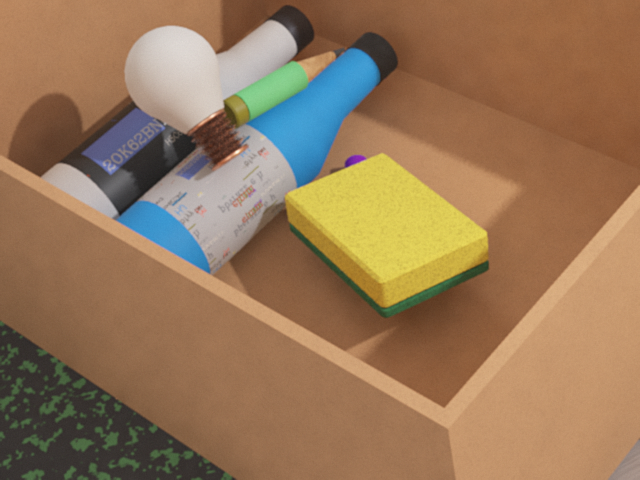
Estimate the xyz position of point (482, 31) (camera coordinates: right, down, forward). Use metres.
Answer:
(0.097, -0.124, 0.806)

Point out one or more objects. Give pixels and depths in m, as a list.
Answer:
- bulb [183,89]: 0.729 m
- sponge [387,234]: 0.717 m

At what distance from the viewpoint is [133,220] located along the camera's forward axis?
2.444ft

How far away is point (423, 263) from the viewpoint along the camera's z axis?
69.6 cm

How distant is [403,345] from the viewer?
0.732 meters

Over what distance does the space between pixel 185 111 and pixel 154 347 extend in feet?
0.496

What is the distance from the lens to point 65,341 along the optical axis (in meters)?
0.737

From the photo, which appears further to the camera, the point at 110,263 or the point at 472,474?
the point at 110,263

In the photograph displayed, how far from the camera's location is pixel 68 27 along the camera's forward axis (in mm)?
810

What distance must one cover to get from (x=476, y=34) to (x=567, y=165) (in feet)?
0.313

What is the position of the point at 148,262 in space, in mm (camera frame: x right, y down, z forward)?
(-73, 10, 579)

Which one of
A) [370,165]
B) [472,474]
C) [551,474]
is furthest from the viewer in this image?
[370,165]

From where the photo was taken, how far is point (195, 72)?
2.395ft

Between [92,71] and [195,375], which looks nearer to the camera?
[195,375]

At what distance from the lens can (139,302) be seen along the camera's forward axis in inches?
24.37

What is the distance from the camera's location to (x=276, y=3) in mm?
933

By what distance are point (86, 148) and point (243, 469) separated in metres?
0.226

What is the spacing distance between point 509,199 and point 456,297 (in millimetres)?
79
